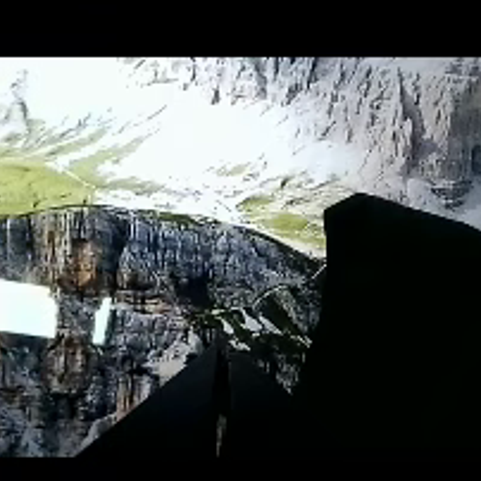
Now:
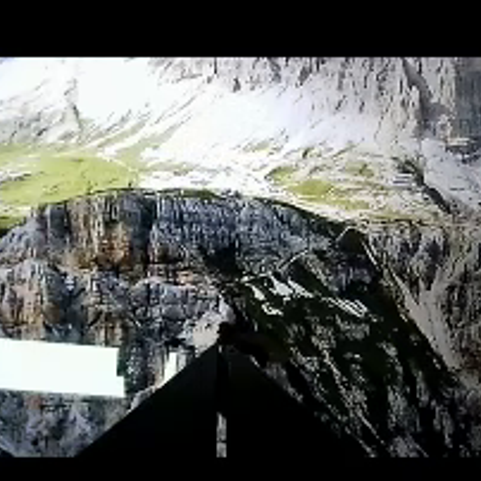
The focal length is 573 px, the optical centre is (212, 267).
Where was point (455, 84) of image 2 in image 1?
[451, 121]
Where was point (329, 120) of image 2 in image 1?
[314, 147]
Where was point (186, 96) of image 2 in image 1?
[157, 104]
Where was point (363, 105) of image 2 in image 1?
[351, 135]
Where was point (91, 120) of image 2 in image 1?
[42, 122]
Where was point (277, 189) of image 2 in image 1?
[249, 220]
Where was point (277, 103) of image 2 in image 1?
[259, 123]
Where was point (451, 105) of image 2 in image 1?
[443, 144]
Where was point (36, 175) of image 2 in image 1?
out of view
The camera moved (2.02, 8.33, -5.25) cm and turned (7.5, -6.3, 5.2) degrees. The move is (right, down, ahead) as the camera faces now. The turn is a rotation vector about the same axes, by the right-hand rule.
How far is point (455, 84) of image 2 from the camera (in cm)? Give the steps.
Same point in image 1: (451, 121)
Lens distortion: small
Corrected for the turn = (451, 121) rotated by (-7.5, 6.3, -5.2) degrees = (509, 169)
Parallax in y = 169 - 84 = 85 px
Pixels from centre = 169 - 267 = -98 px
Depth = (focal length * move down - pixels from centre * move ahead) / parallax = (573 * 8.33 - (-98) * (-5.25)) / 85 = (4773.09 - 514.5) / 85 = 4258.59 / 85 = 50.1 cm
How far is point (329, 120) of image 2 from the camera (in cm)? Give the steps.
Same point in image 1: (314, 147)
Lens distortion: small
Corrected for the turn = (314, 147) rotated by (-7.5, 6.3, -5.2) degrees = (370, 210)
Parallax in y = 210 - 120 = 90 px
Pixels from centre = 210 - 267 = -57 px
Depth = (focal length * move down - pixels from centre * move ahead) / parallax = (573 * 8.33 - (-57) * (-5.25)) / 90 = (4773.09 - 299.25) / 90 = 4473.84 / 90 = 49.7 cm
